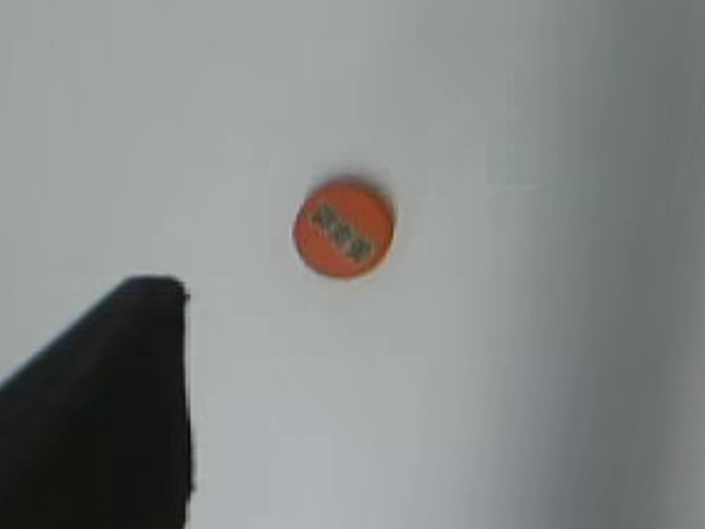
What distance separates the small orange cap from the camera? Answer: 355 millimeters.
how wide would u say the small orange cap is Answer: 29 millimeters.
